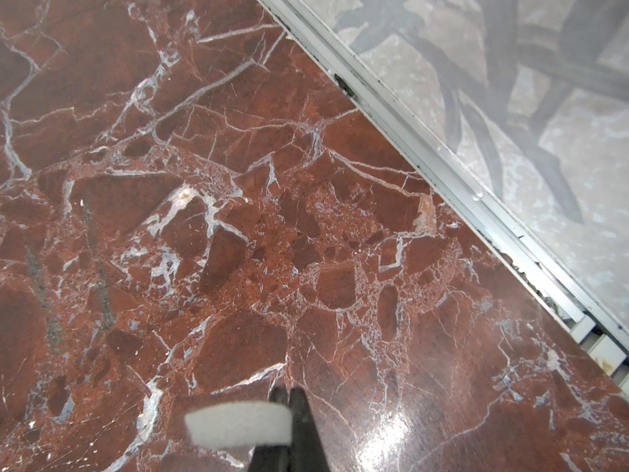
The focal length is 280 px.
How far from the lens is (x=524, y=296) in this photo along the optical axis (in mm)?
239

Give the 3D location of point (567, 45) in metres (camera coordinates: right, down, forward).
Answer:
(0.163, -0.117, 0.205)

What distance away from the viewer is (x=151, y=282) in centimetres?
21.1

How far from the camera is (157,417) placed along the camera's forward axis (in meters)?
0.190

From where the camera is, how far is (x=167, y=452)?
0.185 meters

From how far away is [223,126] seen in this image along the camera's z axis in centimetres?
25.1

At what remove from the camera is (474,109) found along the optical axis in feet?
0.895

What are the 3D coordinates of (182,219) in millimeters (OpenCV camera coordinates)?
(-113, -13, 227)

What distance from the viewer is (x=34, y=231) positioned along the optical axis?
21.1 cm

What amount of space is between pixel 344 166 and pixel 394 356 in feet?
0.495

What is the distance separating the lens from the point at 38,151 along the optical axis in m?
0.227

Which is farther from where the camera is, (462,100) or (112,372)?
(462,100)

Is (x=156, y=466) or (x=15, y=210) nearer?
(x=156, y=466)

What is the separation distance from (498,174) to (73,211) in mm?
391

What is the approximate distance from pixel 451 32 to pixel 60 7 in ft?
1.257

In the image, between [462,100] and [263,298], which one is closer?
[263,298]

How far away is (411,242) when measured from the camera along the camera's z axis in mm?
241

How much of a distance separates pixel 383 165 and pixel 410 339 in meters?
0.137

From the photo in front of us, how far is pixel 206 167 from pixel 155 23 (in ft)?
0.536

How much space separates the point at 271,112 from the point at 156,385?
0.234 metres

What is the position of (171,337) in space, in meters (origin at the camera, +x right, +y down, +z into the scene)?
(-0.111, 0.074, 0.203)
